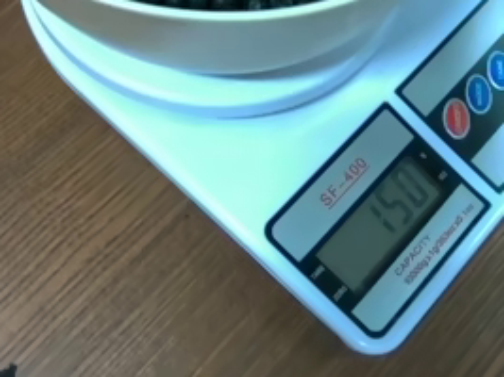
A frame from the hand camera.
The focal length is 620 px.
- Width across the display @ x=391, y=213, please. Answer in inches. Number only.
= 0.8
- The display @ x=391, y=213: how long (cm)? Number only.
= 5.1
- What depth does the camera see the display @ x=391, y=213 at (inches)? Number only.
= 8.7
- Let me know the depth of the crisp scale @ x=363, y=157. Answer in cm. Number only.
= 22.3
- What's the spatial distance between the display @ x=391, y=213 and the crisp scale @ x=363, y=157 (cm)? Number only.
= 2.3
